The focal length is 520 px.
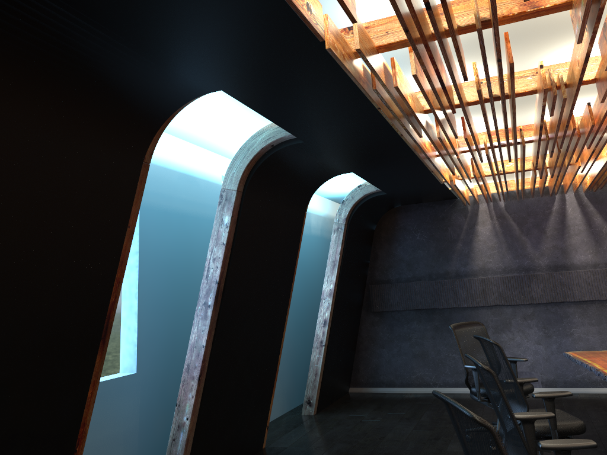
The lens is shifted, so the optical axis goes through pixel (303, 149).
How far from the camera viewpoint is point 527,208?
27.7 ft

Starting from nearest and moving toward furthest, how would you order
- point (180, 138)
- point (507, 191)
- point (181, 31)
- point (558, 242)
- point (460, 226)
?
point (181, 31) < point (180, 138) < point (507, 191) < point (558, 242) < point (460, 226)

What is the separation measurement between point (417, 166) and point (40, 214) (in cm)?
427

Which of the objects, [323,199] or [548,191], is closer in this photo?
[548,191]

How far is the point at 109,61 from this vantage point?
2.92 meters

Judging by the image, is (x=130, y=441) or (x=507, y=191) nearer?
(x=130, y=441)

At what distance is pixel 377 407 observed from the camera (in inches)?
299

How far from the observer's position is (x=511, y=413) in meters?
2.92

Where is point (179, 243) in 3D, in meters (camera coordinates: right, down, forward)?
(-1.41, 1.06, 5.89)

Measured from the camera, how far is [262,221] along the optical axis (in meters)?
5.35

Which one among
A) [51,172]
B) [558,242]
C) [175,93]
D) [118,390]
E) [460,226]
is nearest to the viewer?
[51,172]

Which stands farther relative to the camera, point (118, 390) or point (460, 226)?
point (460, 226)

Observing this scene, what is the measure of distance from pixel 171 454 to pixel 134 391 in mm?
670

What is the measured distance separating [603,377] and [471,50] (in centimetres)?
306

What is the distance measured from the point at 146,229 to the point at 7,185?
2.77 metres

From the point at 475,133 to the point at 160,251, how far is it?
11.3ft

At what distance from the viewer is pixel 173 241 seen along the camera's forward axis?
5.80m

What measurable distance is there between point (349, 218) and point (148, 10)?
5886mm

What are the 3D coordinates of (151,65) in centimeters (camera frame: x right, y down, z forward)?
(-90, -50, 307)

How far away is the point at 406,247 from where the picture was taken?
29.7 feet

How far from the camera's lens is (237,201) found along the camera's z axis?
193 inches

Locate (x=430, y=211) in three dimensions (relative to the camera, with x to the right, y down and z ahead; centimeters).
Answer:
(220, 108, 903)

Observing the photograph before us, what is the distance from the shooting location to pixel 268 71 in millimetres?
3267
